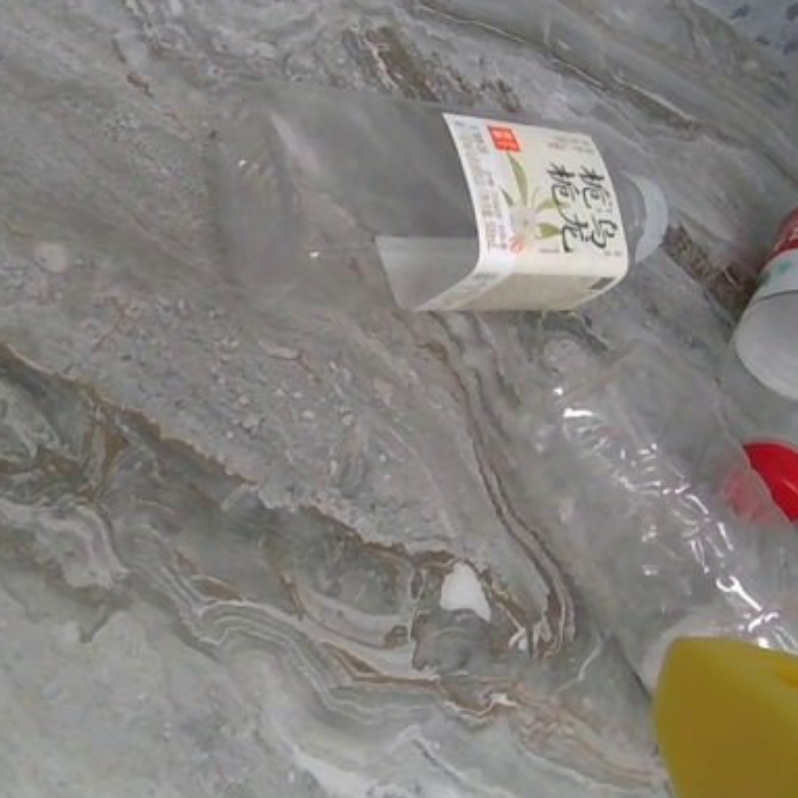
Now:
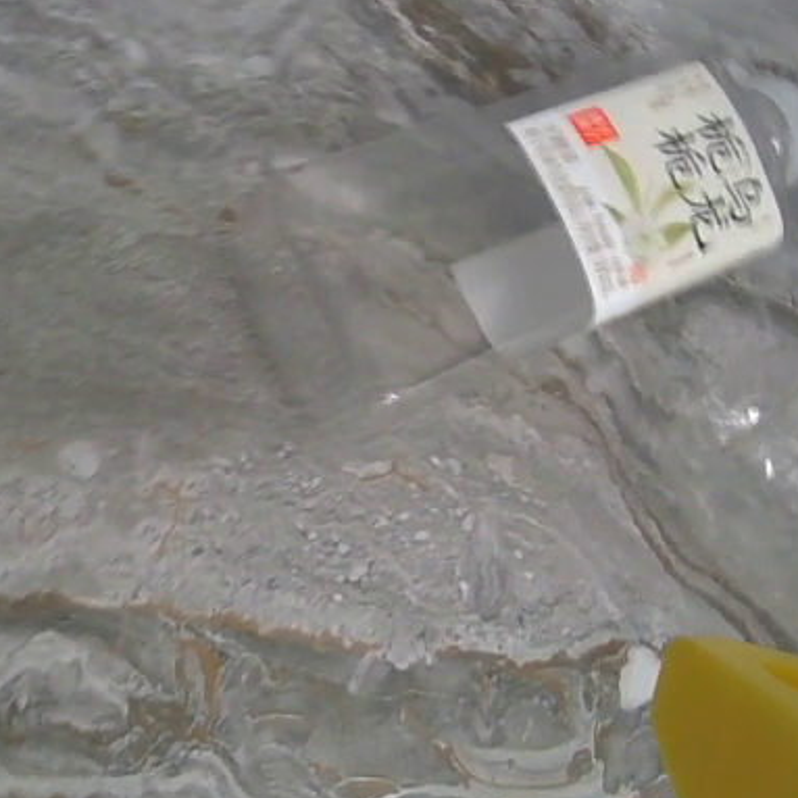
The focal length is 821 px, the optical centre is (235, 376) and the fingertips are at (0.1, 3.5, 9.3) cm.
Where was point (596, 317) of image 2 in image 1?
[480, 264]
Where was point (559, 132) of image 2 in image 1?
[478, 132]
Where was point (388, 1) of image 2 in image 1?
[372, 46]
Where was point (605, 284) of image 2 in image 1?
[490, 240]
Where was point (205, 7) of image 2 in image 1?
out of view
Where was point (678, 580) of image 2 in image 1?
[505, 526]
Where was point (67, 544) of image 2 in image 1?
[23, 313]
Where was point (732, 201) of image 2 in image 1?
[595, 230]
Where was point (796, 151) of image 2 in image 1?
[648, 226]
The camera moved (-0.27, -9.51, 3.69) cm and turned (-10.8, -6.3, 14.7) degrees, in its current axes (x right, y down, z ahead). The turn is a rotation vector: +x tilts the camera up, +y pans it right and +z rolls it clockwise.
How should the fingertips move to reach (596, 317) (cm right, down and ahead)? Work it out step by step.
Same point in image 1: (480, 264)
Lens distortion: small
Without the rotation = (480, 264) rotated by (10.8, 6.3, -14.7) degrees = (536, 16)
Parallax in y = 16 - 317 = -301 px
Pixels from centre = 16 - 376 = -360 px
Depth = (focal length * move down - pixels from centre * move ahead) / parallax = (821 * (-9.51) - (-360) * 3.69) / (-301) = (-7807.71 - (-1328.4)) / (-301) = -6479.31 / (-301) = 21.5 cm
Right of the camera = (x - centre x) * depth / focal length = (596 - 235) * 21.5 / 821 = 9.5 cm
Down from the camera = (y - centre y) * depth / focal length = (317 - 376) * 21.5 / 821 = -1.5 cm
Offset = (right, down, depth) - fingertips = (9.5, -1.5, 21.5) - (0.1, 3.5, 9.3) = (9.4, -5.0, 12.2) cm
Would the fingertips close on that exact spot? no
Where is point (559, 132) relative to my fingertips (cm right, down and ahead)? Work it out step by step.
Same point in image 1: (478, 132)
Lens distortion: small
Without the rotation = (478, 132) rotated by (10.8, 6.3, -14.7) degrees = (504, -136)
Parallax in y = -136 - 132 = -268 px
Pixels from centre = -136 - 376 = -512 px
Depth = (focal length * move down - pixels from centre * move ahead) / parallax = (821 * (-9.51) - (-512) * 3.69) / (-268) = (-7807.71 - (-1889.28)) / (-268) = -5918.43 / (-268) = 22.1 cm
Right of the camera = (x - centre x) * depth / focal length = (559 - 235) * 22.1 / 821 = 8.7 cm
Down from the camera = (y - centre y) * depth / focal length = (132 - 376) * 22.1 / 821 = -6.6 cm
Offset = (right, down, depth) - fingertips = (8.7, -6.6, 22.1) - (0.1, 3.5, 9.3) = (8.6, -10.1, 12.8) cm
Would the fingertips close on that exact spot? no
